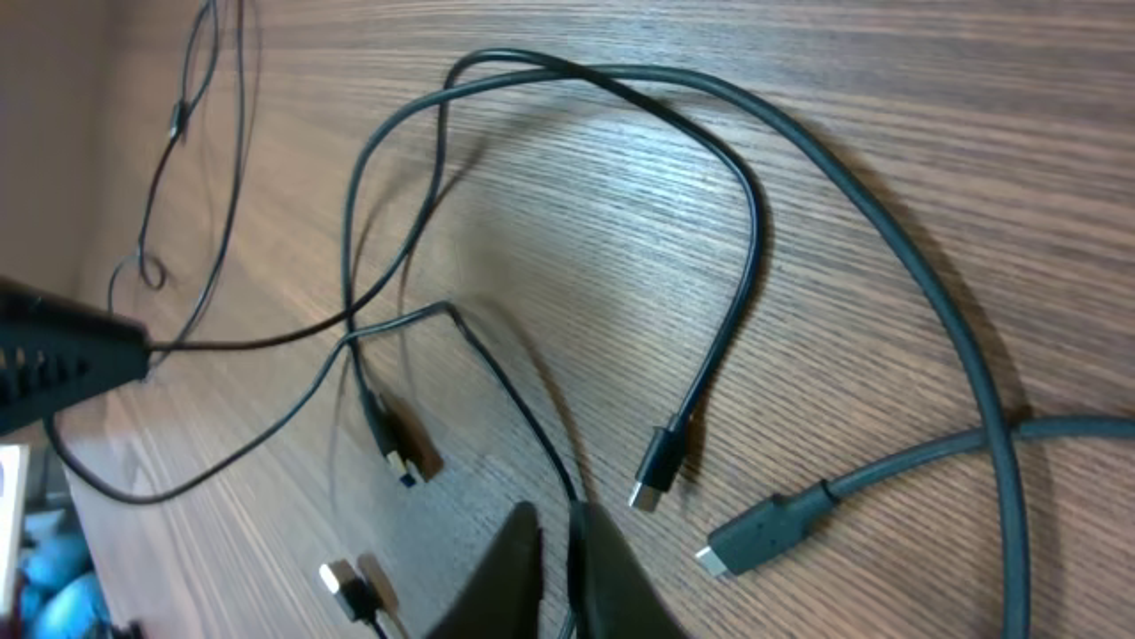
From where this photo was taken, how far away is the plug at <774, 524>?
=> 14 centimetres
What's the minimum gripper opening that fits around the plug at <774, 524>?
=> 1 centimetre
